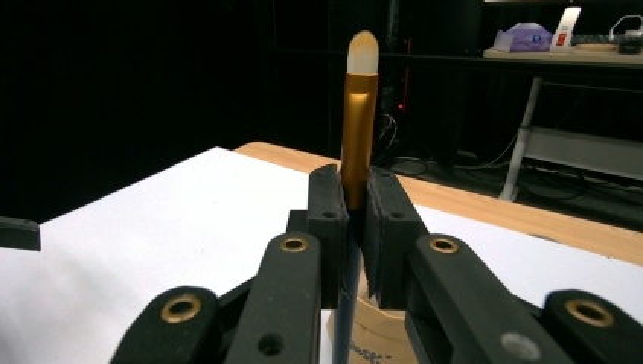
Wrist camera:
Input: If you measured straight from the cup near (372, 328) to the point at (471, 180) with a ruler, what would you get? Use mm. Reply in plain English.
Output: Going straight from the cup near (372, 328) to the point at (471, 180) covers 1860 millimetres.
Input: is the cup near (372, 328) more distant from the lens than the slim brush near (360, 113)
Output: Yes
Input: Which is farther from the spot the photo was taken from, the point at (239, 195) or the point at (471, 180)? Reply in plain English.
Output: Comparing the point at (471, 180) and the point at (239, 195), the more distant object is the point at (471, 180).
